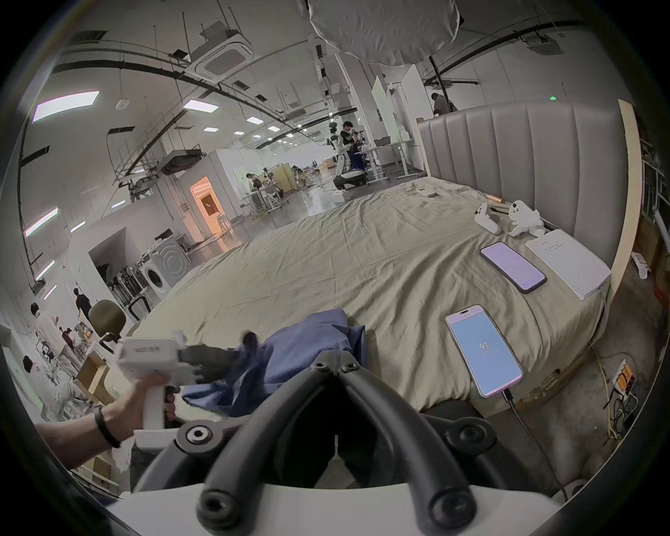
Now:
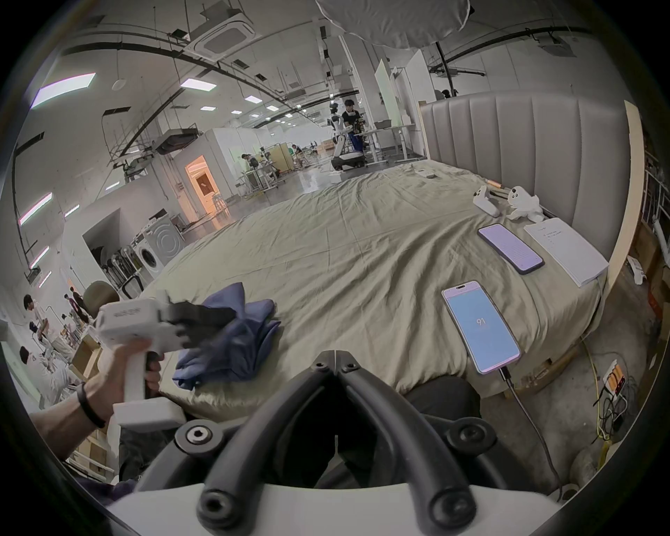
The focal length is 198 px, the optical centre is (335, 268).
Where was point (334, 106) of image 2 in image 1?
[333, 125]
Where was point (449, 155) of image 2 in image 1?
[448, 171]
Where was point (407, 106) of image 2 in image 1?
[404, 121]
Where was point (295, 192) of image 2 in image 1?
[299, 212]
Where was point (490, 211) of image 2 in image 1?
[492, 229]
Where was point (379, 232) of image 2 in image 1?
[383, 257]
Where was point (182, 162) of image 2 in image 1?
[186, 183]
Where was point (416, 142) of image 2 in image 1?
[416, 157]
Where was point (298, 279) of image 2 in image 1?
[305, 307]
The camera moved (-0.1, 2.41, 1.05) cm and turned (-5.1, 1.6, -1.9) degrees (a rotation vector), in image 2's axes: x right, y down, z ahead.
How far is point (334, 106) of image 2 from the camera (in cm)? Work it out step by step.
Match in image 1: (333, 125)
Lens distortion: too large to triangulate
Estimated depth ≈ 333.3 cm
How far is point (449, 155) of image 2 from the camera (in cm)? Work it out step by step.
Match in image 1: (448, 171)
Lens distortion: too large to triangulate
Estimated depth ≈ 78.6 cm
